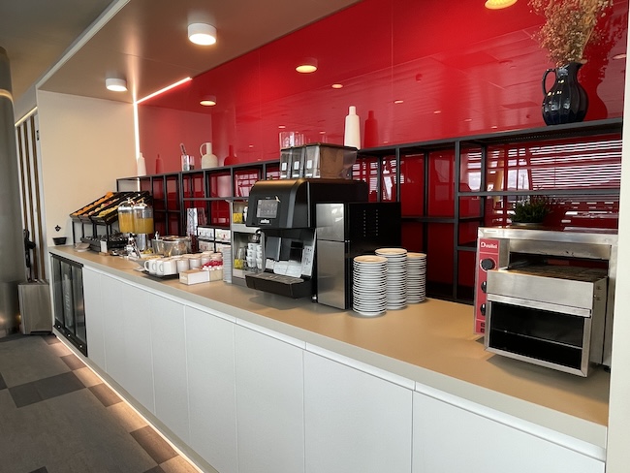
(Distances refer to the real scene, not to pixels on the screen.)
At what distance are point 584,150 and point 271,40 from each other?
2.06m

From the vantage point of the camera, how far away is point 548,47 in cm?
145

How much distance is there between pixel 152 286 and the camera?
230cm

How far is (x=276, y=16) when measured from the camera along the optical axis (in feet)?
7.98

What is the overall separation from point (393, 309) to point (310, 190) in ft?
1.92

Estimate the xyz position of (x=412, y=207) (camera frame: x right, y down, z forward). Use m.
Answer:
(0.50, -0.15, 2.12)

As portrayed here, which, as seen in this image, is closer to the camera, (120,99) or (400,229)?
(400,229)

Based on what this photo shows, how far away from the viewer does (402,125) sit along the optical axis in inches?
83.9

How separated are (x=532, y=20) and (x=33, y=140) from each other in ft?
16.9

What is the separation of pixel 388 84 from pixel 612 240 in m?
1.44

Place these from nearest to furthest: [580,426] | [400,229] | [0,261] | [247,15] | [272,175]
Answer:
[580,426], [400,229], [247,15], [272,175], [0,261]

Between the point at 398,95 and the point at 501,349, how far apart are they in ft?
4.76

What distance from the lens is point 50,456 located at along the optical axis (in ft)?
7.43

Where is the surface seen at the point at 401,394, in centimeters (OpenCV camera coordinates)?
(24, 44, 116)

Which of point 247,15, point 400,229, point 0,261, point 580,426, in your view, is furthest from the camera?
point 0,261

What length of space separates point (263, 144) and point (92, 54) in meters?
1.42

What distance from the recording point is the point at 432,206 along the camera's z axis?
2.03 meters

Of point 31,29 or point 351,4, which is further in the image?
point 31,29

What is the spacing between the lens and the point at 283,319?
60.8 inches

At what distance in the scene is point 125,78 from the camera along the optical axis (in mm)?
3637

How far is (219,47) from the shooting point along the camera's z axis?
9.58ft

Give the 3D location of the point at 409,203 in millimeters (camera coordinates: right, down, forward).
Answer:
(482, -171, 2125)

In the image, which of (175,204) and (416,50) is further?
(175,204)
